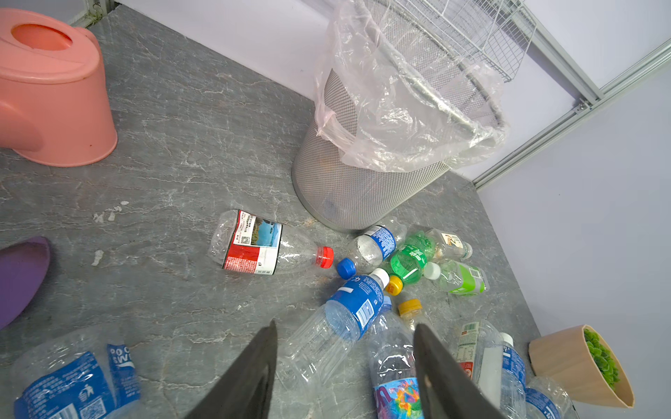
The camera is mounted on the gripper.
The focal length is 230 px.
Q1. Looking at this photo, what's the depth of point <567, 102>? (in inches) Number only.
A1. 28.1

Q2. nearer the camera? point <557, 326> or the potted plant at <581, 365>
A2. potted plant at <581, 365>

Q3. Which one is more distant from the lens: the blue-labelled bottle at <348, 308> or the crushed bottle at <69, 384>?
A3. blue-labelled bottle

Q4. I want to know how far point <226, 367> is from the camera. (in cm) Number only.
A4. 27.2

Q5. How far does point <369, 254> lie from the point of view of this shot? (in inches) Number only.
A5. 16.1

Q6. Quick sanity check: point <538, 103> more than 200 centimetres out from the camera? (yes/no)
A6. no

